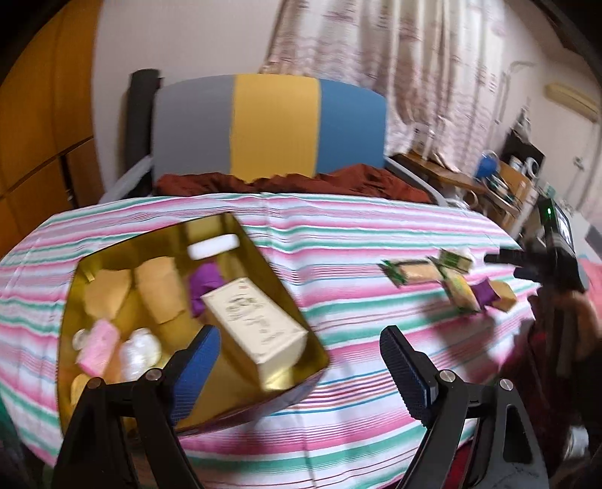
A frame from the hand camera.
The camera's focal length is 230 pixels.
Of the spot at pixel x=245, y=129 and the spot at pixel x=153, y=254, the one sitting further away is the spot at pixel x=245, y=129.
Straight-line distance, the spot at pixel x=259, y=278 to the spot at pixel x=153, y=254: 19 centimeters.
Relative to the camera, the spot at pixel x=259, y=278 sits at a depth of 29 centimeters.
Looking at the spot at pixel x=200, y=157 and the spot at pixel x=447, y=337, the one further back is the spot at pixel x=200, y=157.
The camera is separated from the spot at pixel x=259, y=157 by 93 centimeters.
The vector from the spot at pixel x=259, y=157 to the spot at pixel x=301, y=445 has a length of 101 centimeters.
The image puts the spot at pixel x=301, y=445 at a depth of 16 centimeters.
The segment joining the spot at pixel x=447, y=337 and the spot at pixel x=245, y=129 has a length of 100 centimeters.
